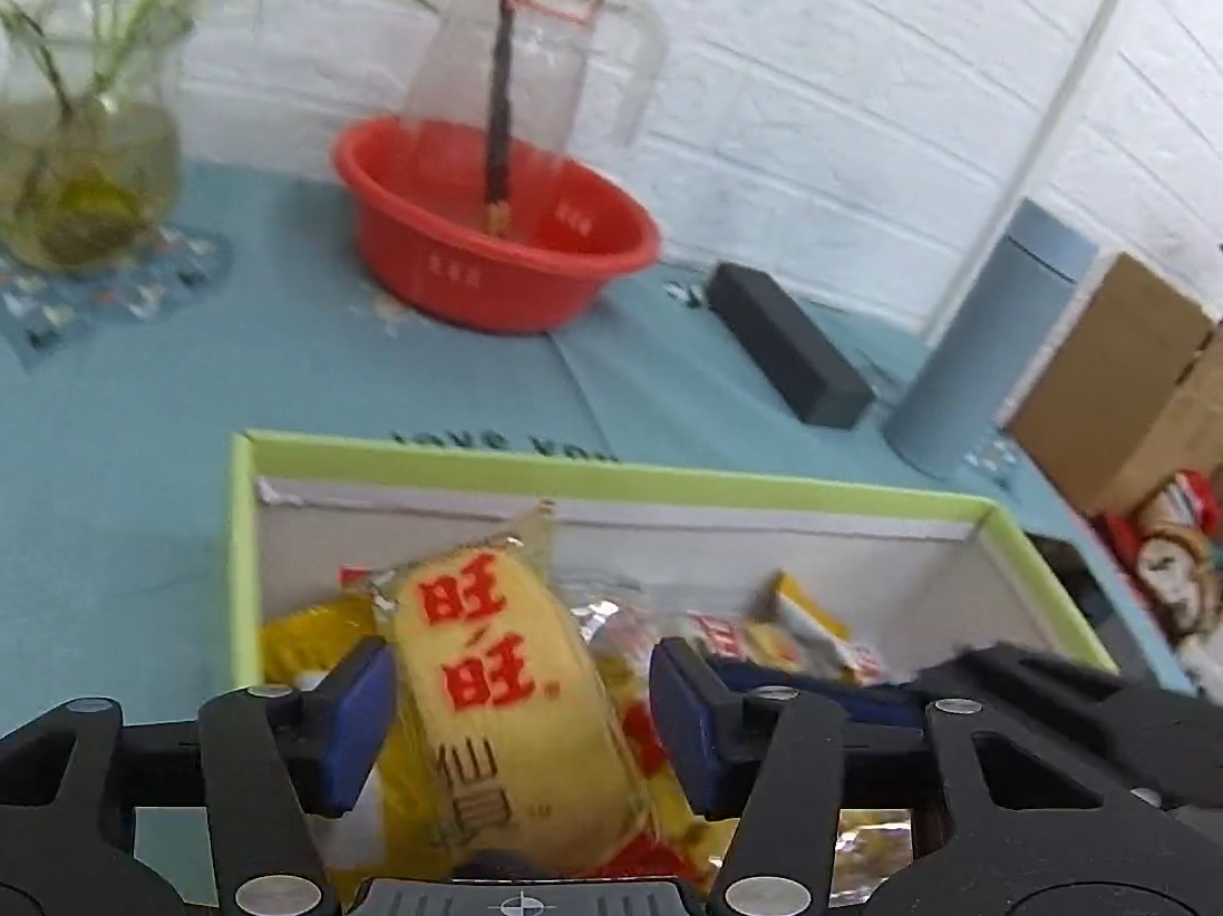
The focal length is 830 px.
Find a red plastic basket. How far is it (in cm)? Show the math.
Location: (481, 282)
Opposite edges: (357, 203), (634, 272)
Size in pixels = sqrt((634 - 357)^2 + (272 - 203)^2) = 285 px
Physical size ≈ 14.5 cm
Distance from the camera = focal length * physical size / size in pixels = 830 * 14.5 / 285 = 42.2 cm
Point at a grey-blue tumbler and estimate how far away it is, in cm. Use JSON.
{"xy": [1038, 262], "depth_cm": 41.4}
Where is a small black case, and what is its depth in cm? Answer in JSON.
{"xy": [822, 387], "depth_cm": 47.7}
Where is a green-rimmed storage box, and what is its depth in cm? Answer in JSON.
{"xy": [927, 573], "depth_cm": 31.4}
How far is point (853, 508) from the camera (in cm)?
27.1
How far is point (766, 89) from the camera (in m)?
0.536
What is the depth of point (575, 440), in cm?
39.1
